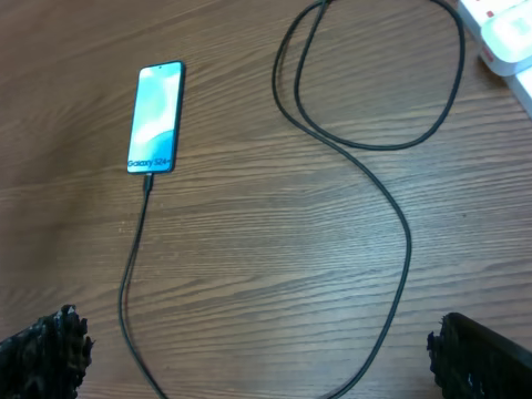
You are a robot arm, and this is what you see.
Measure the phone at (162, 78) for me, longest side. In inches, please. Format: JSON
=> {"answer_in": 6.2}
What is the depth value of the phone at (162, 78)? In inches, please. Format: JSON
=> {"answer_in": 19.7}
